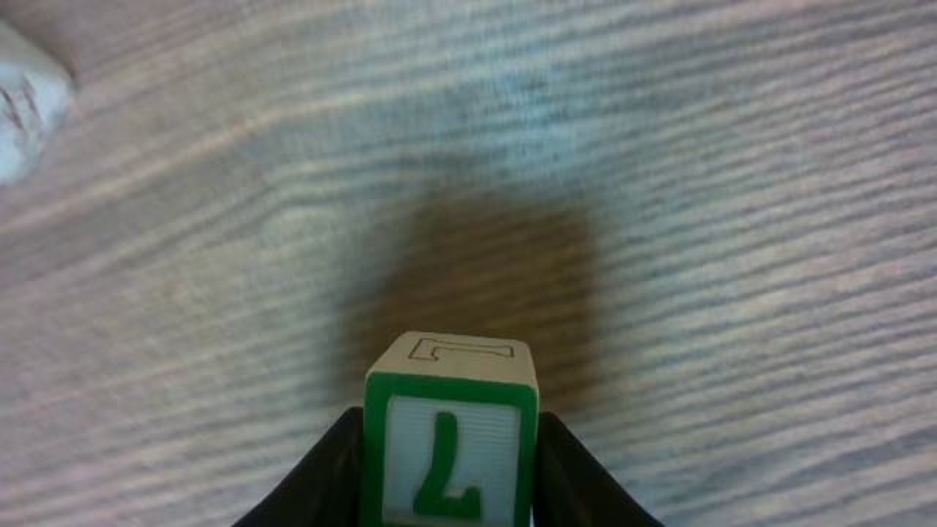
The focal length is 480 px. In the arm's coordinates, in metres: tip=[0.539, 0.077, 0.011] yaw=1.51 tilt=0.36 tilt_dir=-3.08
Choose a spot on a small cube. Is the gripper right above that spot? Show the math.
Small cube: pixel (34, 78)
Going straight down, the gripper lands at: (463, 435)
Offset right in the picture ≈ -0.098 m
Offset up in the picture ≈ 0.074 m
Picture right, in the arm's axes = (cos(yaw), sin(yaw)) = (cos(1.51), sin(1.51)) = (0.061, 0.998)
Picture up, in the arm's axes = (-sin(yaw), cos(yaw)) = (-0.998, 0.061)
Move = offset right * picture right + offset up * picture up = -0.098 * (0.061, 0.998) + 0.074 * (-0.998, 0.061) = (-0.080, -0.093) m
New position = tip + move = (0.539, 0.077) + (-0.080, -0.093) = (0.459, -0.016) m
Distance to move = sqrt((-0.080)^2 + (-0.093)^2) = 0.123 m
Lined up (within 0.02 m)? 0.123 >= 0.02, so no
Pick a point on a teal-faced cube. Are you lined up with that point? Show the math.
Teal-faced cube: pixel (450, 390)
Going straight down, the gripper lands at: (463, 435)
Offset right in the picture ≈ -0.001 m
Offset up in the picture ≈ 0.016 m
Picture right, in the arm's axes = (cos(yaw), sin(yaw)) = (cos(1.51), sin(1.51)) = (0.061, 0.998)
Picture up, in the arm's axes = (-sin(yaw), cos(yaw)) = (-0.998, 0.061)
Move = offset right * picture right + offset up * picture up = -0.001 * (0.061, 0.998) + 0.016 * (-0.998, 0.061) = (-0.016, 0.000) m
New position = tip + move = (0.539, 0.077) + (-0.016, 0.000) = (0.523, 0.077) m
Distance to move = sqrt((-0.016)^2 + 0.000^2) = 0.016 m
Lined up (within 0.02 m)? 0.016 < 0.02, so yes
